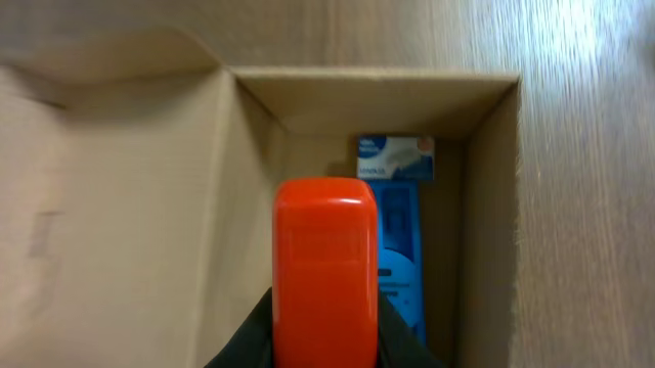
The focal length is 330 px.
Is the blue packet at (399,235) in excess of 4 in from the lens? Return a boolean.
True
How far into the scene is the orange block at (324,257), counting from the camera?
2.3 in
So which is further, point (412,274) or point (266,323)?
Point (412,274)
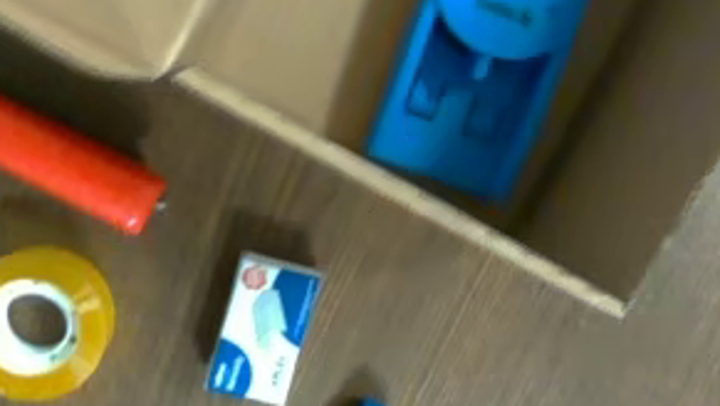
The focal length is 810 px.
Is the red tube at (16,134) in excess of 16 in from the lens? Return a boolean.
False
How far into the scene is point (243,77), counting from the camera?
11.5 in
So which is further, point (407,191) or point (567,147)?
Point (567,147)
